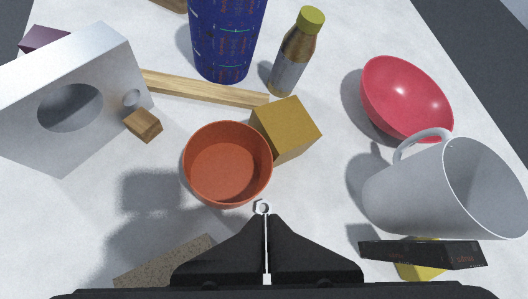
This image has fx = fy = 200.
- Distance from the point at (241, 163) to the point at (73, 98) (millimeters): 181
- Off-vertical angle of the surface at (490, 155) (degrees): 0
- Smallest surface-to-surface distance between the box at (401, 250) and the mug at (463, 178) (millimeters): 6
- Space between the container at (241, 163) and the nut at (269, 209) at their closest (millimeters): 7
